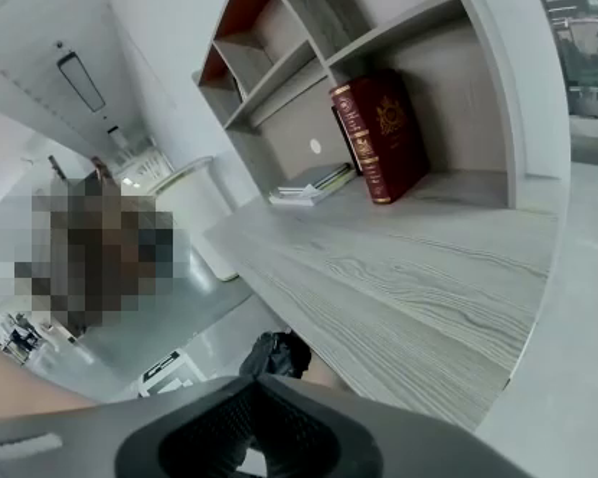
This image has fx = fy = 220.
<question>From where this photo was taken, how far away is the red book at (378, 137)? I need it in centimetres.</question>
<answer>39.4</answer>
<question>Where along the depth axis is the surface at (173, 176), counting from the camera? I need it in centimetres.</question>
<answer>114.2</answer>
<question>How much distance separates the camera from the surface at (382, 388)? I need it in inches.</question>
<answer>6.3</answer>
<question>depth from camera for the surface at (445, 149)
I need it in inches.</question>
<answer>17.3</answer>
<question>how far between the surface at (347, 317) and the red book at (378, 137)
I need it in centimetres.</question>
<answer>33.0</answer>
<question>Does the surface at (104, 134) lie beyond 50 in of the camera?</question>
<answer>Yes</answer>
